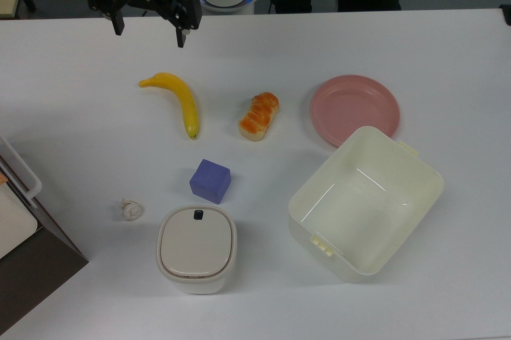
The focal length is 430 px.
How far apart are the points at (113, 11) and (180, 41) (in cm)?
9.7
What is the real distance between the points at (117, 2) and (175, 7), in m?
0.075
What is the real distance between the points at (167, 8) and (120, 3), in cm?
6.1
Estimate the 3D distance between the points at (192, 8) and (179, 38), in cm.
6.5
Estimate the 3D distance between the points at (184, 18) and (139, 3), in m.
0.061
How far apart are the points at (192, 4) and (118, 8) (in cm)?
10.3
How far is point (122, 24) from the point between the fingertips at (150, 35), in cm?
4.3
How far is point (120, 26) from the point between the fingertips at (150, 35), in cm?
4.4
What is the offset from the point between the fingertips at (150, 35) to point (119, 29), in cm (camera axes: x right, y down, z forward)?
-4.2, -0.6, -1.1
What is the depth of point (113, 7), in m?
0.585
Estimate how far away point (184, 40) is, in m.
0.626
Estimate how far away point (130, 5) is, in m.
0.576
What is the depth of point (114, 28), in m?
0.622
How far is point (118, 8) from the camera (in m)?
0.577
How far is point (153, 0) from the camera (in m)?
0.553
